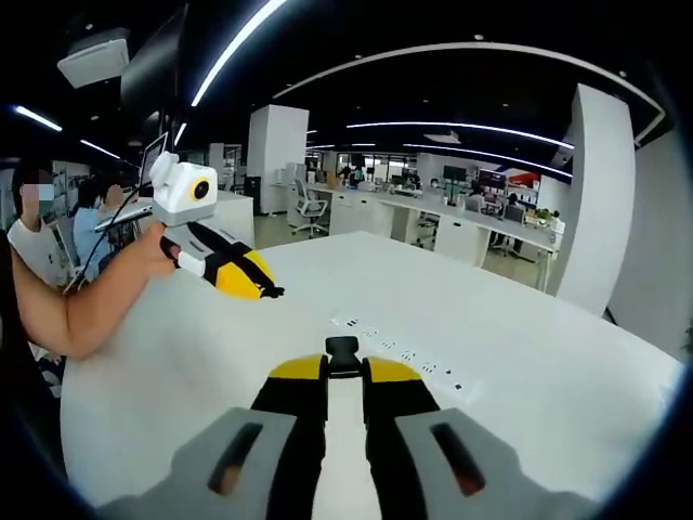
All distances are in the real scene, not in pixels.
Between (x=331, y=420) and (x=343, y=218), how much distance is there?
287.9 cm

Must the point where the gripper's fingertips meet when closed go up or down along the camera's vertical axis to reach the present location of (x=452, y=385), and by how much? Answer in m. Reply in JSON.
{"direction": "down", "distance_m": 0.138}

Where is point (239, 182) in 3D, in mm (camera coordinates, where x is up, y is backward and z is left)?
(1884, -5089, 2639)

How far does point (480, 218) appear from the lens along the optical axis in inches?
86.55

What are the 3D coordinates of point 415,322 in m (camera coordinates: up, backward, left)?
(-0.132, -0.432, -0.143)

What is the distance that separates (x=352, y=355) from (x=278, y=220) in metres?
4.487

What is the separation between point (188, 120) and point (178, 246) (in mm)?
6332

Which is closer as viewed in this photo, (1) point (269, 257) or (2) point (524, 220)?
(1) point (269, 257)

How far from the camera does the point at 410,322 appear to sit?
431 mm

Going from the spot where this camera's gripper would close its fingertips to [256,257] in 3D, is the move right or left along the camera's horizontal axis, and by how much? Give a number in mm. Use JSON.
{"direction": "left", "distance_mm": 111}

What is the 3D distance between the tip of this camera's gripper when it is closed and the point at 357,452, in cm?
17.3

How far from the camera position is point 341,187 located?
139.96 inches

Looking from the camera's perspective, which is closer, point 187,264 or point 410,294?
point 187,264

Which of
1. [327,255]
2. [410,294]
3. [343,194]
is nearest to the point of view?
[410,294]

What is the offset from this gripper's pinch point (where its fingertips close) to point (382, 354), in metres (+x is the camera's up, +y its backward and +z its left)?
(-0.105, -0.217, -0.051)

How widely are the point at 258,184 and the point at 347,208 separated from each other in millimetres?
2550

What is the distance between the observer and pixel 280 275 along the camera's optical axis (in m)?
0.588

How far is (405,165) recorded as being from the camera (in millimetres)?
4461

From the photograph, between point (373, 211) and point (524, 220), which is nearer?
point (373, 211)

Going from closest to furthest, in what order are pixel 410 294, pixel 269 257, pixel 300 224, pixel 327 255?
pixel 410 294 → pixel 269 257 → pixel 327 255 → pixel 300 224

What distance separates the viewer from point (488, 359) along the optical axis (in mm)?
319

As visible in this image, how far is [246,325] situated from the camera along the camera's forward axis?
38.2cm

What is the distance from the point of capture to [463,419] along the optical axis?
4.8 centimetres

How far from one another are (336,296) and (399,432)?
46.8 cm

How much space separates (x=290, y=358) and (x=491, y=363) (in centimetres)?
34.4

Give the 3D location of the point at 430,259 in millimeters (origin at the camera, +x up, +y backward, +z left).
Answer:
(-8, -782, -310)

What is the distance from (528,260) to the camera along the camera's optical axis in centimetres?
328.1
